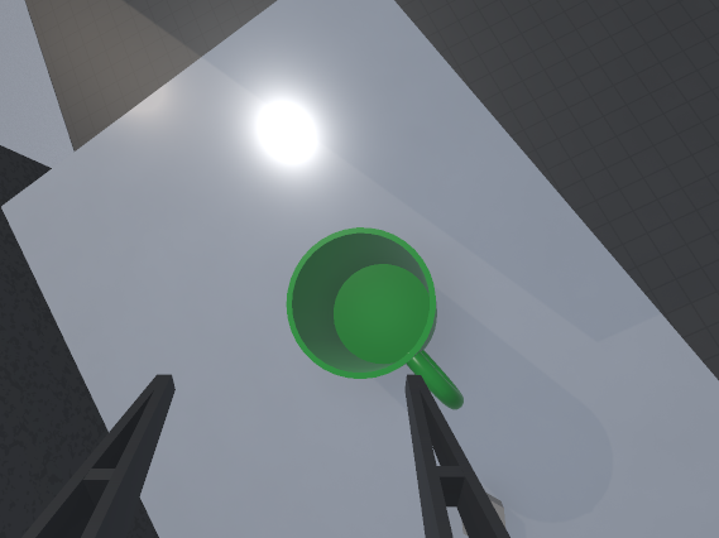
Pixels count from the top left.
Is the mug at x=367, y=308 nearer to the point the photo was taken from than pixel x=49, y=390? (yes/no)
Yes
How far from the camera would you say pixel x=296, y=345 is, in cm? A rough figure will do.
34 centimeters
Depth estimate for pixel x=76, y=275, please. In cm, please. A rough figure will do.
38 centimeters
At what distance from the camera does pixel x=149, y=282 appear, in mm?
368 millimeters
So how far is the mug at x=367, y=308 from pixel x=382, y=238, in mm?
99 millimeters
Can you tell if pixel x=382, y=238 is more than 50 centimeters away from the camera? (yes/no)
No
